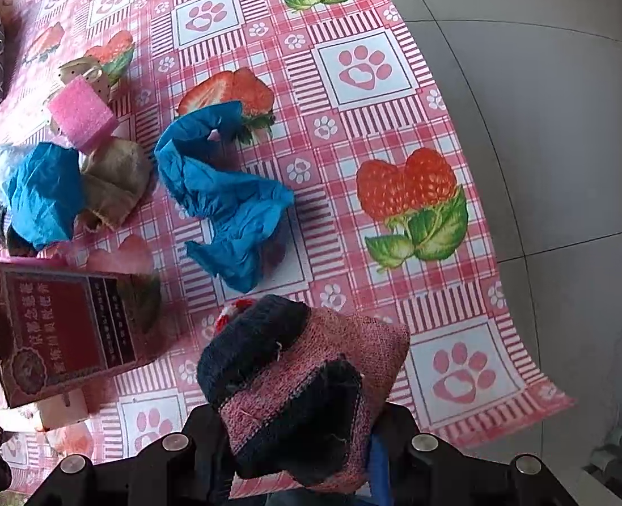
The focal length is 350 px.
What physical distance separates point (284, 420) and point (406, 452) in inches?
1.31

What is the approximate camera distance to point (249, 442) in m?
0.082

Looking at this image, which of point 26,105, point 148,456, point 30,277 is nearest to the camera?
point 148,456

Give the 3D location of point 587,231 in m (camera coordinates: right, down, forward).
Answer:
(0.759, -0.080, 0.742)

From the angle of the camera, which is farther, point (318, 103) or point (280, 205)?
point (318, 103)

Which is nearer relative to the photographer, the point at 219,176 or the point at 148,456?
the point at 148,456

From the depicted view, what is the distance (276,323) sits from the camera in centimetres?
9.8

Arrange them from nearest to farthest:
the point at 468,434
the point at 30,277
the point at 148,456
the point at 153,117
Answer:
1. the point at 148,456
2. the point at 30,277
3. the point at 468,434
4. the point at 153,117

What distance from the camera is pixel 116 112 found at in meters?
0.280

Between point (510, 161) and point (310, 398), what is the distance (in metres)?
0.910

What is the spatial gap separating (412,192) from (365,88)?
94 millimetres

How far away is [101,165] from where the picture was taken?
0.238 metres

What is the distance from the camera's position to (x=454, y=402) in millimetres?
196

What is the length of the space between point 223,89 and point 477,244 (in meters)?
0.238

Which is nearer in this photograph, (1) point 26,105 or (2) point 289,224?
(2) point 289,224

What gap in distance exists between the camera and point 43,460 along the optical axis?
0.786ft

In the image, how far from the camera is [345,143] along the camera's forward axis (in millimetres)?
254

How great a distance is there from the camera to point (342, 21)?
265 millimetres

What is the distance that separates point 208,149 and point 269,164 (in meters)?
0.049

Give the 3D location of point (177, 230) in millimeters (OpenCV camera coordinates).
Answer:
(-104, -19, 260)

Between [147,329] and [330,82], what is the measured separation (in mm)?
247

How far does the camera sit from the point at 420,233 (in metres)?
0.240

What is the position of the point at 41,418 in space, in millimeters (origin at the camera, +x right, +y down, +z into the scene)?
(-213, 125, 191)
